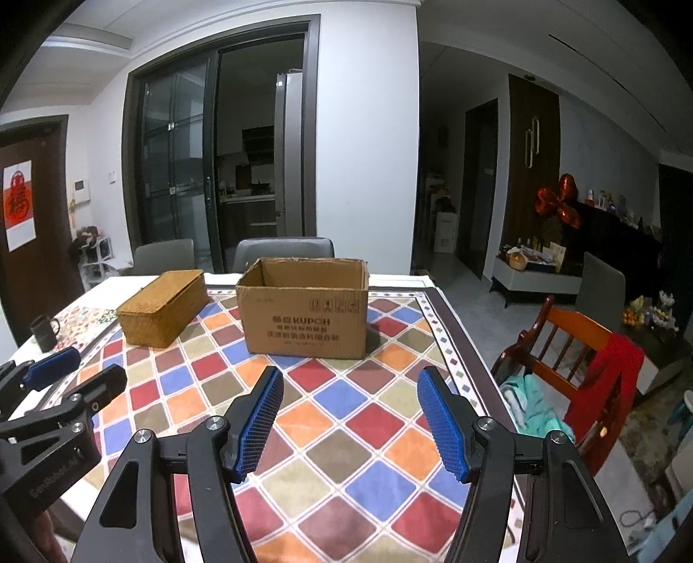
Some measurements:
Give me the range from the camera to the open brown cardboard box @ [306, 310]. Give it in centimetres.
44.7 centimetres.

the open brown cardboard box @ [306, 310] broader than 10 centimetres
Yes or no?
Yes.

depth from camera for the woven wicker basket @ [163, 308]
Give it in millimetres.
482 millimetres.

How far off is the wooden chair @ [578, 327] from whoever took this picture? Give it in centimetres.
51.3 centimetres.

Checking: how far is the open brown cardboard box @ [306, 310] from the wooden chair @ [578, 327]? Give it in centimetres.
68.0 centimetres.

